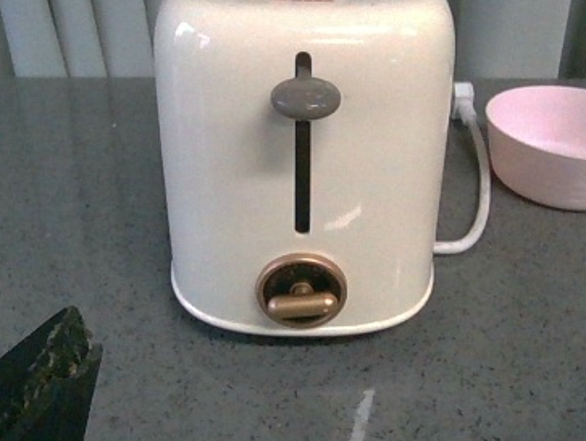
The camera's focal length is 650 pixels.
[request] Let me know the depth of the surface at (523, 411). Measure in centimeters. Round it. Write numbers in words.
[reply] twenty-eight centimetres
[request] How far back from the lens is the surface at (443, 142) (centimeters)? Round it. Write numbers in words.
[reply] twenty-seven centimetres
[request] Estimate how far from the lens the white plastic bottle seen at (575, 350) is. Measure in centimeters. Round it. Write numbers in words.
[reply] not in view
